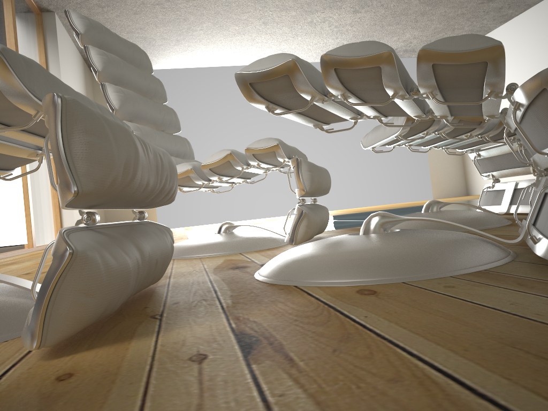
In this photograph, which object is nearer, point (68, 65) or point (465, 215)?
point (465, 215)

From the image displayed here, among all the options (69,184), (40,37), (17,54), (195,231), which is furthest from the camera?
(40,37)

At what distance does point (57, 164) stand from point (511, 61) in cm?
751

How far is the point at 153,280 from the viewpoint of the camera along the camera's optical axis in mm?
890

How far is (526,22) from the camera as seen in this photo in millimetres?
6480

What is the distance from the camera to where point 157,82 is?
7.03 feet

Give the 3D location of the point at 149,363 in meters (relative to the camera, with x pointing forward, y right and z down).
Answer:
(0.48, -0.13, 0.17)

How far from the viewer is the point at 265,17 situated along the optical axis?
18.8ft

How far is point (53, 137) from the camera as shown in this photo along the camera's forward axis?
1.76 ft

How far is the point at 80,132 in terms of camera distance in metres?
0.55

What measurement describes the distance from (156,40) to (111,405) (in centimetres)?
627

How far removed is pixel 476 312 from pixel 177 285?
651 mm

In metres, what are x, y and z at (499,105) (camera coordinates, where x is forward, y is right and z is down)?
(0.92, 0.44, -0.17)

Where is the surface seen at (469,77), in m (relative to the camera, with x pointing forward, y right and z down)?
(0.75, 0.31, -0.18)

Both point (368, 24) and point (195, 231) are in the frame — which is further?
point (368, 24)

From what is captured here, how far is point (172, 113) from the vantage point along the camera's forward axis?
7.04 ft

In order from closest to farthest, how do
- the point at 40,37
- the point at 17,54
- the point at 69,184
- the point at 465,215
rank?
the point at 69,184, the point at 17,54, the point at 465,215, the point at 40,37

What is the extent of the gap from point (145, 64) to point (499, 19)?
614 cm

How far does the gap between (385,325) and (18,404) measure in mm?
364

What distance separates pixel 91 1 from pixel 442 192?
19.9ft

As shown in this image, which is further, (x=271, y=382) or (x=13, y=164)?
(x=13, y=164)

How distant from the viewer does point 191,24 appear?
5.72m

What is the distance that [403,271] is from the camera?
79 cm
